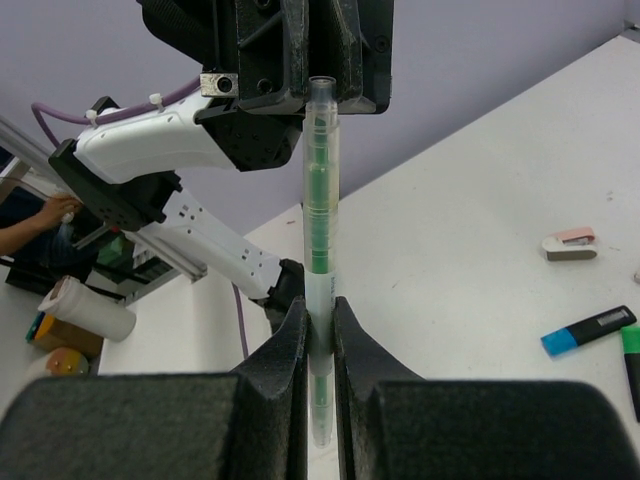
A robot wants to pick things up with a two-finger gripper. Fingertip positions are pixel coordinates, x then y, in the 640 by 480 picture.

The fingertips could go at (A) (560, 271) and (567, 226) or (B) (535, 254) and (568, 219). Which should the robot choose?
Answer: A

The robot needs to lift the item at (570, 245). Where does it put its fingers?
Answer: [[570, 226], [570, 270]]

